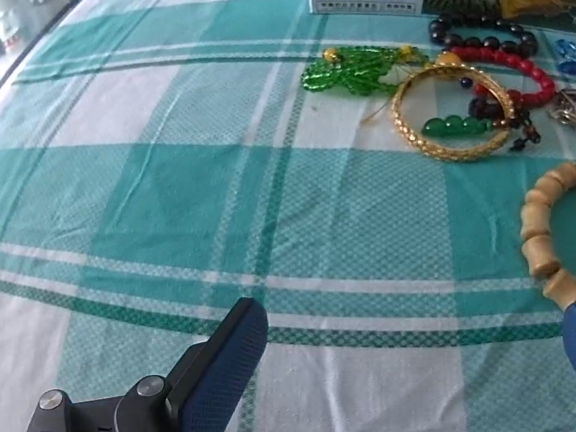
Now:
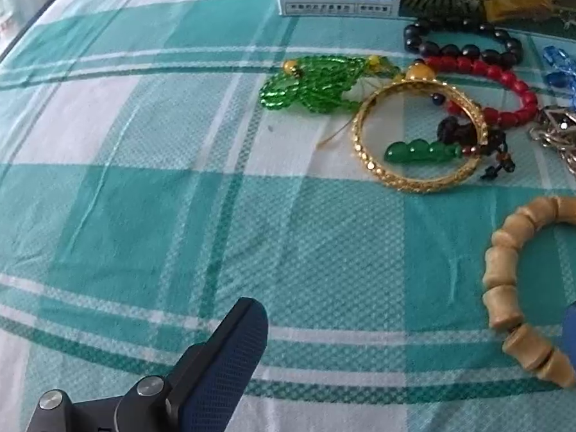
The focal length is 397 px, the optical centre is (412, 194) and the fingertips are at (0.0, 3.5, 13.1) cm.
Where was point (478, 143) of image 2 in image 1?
[506, 118]
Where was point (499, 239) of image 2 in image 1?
[533, 197]
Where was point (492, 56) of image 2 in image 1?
[511, 46]
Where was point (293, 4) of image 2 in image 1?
[323, 3]
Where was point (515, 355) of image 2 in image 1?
[555, 299]
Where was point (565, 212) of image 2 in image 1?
out of view
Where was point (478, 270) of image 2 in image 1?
[514, 227]
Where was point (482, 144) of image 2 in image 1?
[510, 118]
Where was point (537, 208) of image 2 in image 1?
[564, 171]
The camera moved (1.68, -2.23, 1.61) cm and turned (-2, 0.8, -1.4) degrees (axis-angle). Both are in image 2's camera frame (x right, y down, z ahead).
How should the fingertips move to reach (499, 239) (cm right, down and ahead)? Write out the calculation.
Match in image 1: (533, 197)
Lens distortion: small
Without the rotation = (533, 197) rotated by (2, -0.8, 1.4) degrees = (527, 186)
Shift in y = 186 − 239 = -53 px
Pixels from centre = 186 − 194 = -8 px
Depth = (focal length × move down − pixels from centre × move ahead) / shift = (397 × (-2.23) − (-8) × 1.61) / (-53) = (-885.31 − (-12.88)) / (-53) = -872.43 / (-53) = 16.5 cm
Right of the camera = (x − centre x) × depth / focal length = (499 − 412) × 16.5 / 397 = 3.6 cm
Down from the camera = (y − centre y) × depth / focal length = (239 − 194) × 16.5 / 397 = 1.9 cm
From the fingertips = (right, down, depth) − fingertips = (3.6, 1.9, 16.5) − (0.0, 3.5, 13.1) = (3.6, -1.6, 3.4) cm
Would the fingertips close on that exact spot? no
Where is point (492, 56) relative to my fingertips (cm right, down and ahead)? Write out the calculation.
Match in image 1: (511, 46)
Lens distortion: too large to triangulate
Depth by eye ≈ 23.8 cm
Right of the camera ≈ 5.1 cm
Down from the camera ≈ -8.8 cm
From the fingertips = (right, down, depth) − fingertips = (5.1, -8.8, 23.8) − (0.0, 3.5, 13.1) = (5.1, -12.3, 10.7) cm
Would the fingertips close on that exact spot? no
